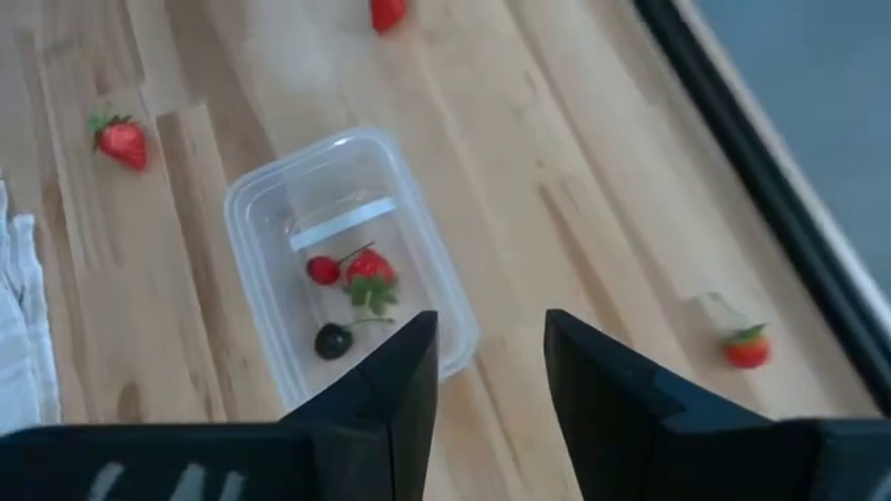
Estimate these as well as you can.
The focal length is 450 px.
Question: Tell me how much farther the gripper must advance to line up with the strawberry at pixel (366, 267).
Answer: around 18.5cm

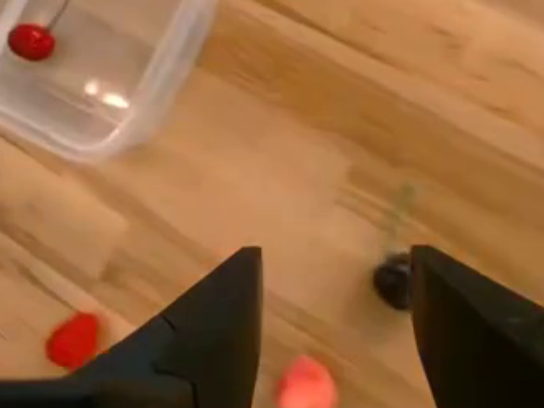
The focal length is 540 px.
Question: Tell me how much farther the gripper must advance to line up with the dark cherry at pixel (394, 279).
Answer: around 11.7cm

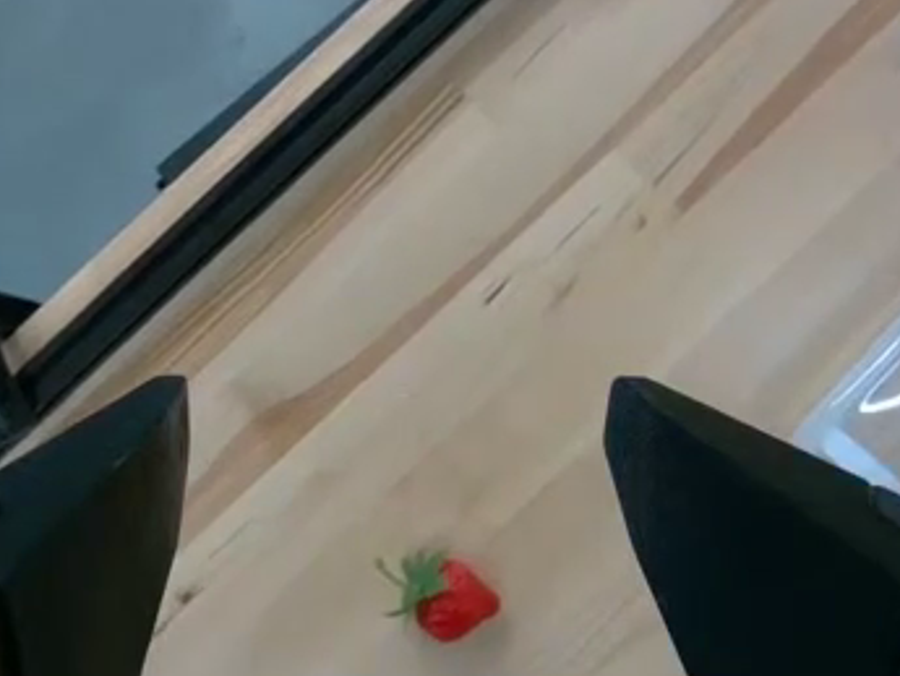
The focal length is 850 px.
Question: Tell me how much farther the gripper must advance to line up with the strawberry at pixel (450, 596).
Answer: around 18.3cm

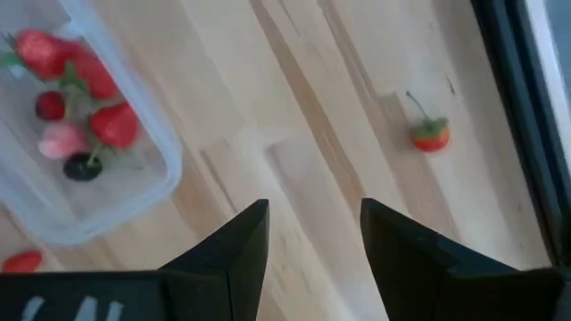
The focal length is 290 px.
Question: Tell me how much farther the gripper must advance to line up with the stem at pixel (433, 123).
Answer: around 12.4cm

